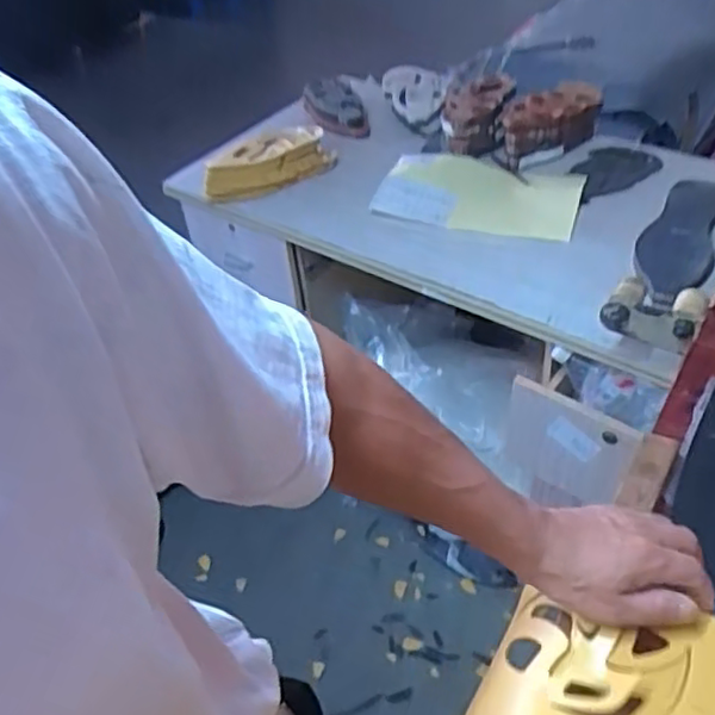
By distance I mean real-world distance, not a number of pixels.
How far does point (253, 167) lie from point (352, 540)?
2.870 feet

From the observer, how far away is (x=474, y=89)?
159.7cm

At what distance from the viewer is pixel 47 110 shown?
26.9 centimetres

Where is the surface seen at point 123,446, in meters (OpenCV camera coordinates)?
(-0.090, 0.034, 0.292)

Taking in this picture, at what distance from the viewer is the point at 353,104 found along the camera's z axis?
1697 mm

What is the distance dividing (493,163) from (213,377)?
127.1cm

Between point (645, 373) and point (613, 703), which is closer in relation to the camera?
point (613, 703)

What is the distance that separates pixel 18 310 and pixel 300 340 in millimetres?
210

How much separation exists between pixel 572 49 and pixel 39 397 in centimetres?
231.4

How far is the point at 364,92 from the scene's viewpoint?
176.5cm

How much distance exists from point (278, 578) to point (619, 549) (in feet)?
4.23

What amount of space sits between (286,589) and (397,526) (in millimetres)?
289

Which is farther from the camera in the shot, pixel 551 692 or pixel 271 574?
pixel 271 574

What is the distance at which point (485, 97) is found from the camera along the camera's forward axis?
1.52 m

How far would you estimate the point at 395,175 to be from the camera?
1.46 metres

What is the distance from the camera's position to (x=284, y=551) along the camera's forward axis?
1797 millimetres

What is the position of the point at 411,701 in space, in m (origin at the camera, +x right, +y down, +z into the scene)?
(0.106, 0.671, 1.481)

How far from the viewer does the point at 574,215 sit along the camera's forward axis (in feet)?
4.41

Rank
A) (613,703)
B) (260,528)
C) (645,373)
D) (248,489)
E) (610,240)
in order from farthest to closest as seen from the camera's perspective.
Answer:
(260,528), (610,240), (645,373), (613,703), (248,489)

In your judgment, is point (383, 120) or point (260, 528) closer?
point (383, 120)

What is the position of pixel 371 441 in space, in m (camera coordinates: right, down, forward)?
(0.009, 0.054, 0.489)

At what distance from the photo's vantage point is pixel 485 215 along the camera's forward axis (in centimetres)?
137.0

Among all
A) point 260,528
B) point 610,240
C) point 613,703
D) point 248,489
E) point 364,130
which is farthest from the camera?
point 260,528
